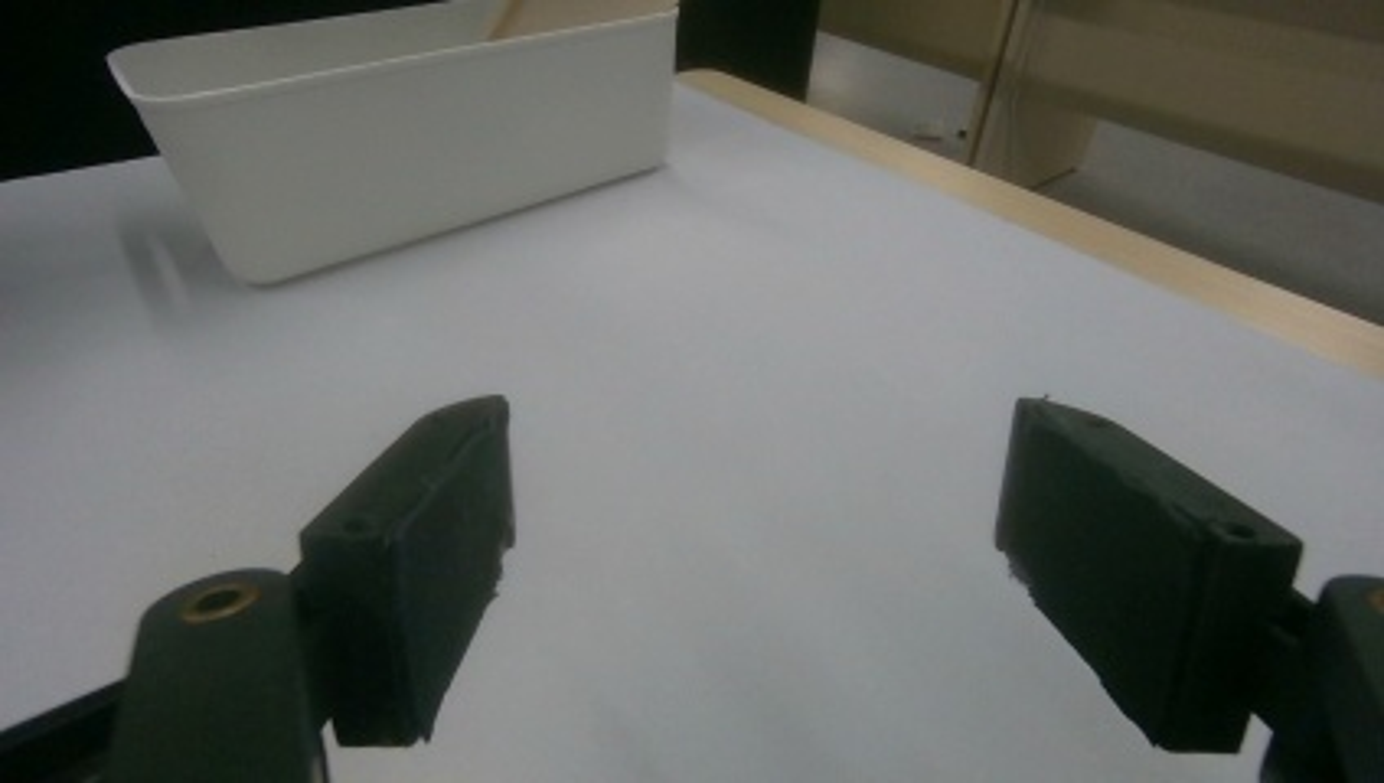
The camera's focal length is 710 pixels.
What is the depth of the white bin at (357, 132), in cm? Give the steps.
Physical span ≈ 25.3 cm
Edge pixels: (172, 167), (667, 100)
Span in pixels = √((667 - 172)² + (167 - 100)²) = 500 px
Depth = focal length × physical span / span in pixels = 710 × 25.3 / 500 = 35.9 cm
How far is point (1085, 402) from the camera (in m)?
0.294
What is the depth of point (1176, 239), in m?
1.822
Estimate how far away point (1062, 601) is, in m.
0.087
